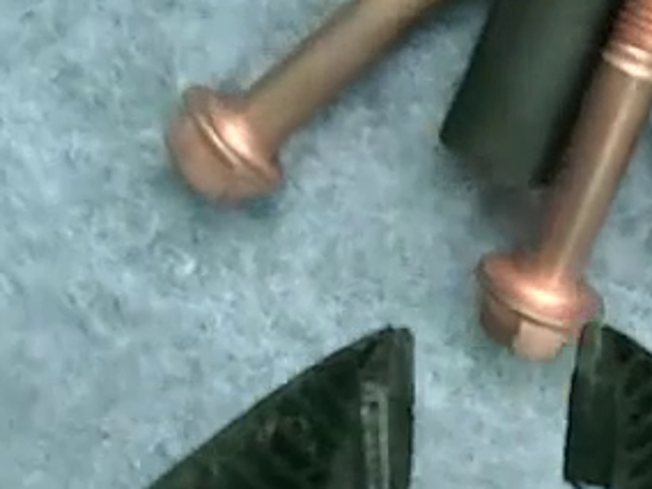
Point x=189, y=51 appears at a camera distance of 167 mm.
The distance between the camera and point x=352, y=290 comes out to 170 mm.
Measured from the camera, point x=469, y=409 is 170 mm away.
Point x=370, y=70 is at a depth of 161 mm.
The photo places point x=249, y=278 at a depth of 173 mm.
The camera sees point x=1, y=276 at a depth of 183 mm.
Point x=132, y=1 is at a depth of 167 mm.
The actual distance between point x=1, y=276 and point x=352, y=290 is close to 58 mm.
